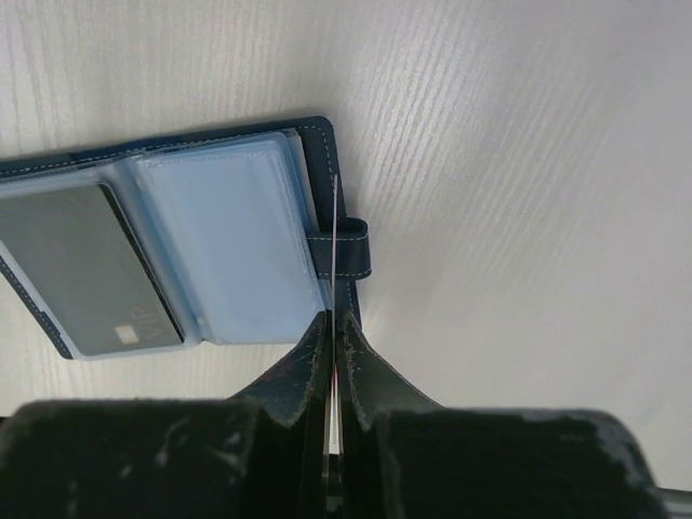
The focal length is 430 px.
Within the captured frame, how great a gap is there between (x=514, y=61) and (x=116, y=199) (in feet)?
0.523

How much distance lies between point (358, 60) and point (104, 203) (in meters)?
0.112

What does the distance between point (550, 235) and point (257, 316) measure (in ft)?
0.462

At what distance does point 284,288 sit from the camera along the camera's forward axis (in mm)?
181

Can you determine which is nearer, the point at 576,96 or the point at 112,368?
the point at 576,96

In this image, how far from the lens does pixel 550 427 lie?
0.033 m

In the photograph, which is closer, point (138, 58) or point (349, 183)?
point (138, 58)

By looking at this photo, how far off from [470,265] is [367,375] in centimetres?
12.9

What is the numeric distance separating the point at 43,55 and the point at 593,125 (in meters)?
0.207

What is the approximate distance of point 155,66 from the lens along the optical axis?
0.149m

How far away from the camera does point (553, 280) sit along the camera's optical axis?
211 millimetres

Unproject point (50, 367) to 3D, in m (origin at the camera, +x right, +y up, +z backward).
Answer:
(-0.159, -0.056, -0.226)

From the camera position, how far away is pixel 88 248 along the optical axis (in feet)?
0.572

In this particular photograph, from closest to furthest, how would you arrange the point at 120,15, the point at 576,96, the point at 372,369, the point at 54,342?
1. the point at 372,369
2. the point at 120,15
3. the point at 576,96
4. the point at 54,342

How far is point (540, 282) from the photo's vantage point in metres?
0.211

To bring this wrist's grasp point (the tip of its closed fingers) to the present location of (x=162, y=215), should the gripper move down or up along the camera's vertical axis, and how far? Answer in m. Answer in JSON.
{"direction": "up", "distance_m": 0.039}

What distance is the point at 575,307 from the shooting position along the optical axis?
22.2cm

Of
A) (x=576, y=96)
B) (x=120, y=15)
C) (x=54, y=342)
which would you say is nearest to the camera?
(x=120, y=15)

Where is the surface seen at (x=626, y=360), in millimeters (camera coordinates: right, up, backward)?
(165, -57, -247)

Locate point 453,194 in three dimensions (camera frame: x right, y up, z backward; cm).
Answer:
(4.6, 3.0, -18.2)

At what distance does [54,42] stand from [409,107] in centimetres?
12.6

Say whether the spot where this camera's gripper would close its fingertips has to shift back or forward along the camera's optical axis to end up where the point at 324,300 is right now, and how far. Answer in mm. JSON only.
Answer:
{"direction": "forward", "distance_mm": 37}

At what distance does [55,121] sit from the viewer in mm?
157

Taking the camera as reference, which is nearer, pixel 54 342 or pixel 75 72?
pixel 75 72

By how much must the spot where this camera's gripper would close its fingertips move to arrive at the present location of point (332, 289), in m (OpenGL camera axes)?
(-0.002, 0.009, -0.033)

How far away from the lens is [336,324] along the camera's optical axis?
0.127 m

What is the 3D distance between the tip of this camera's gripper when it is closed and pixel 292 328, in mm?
52
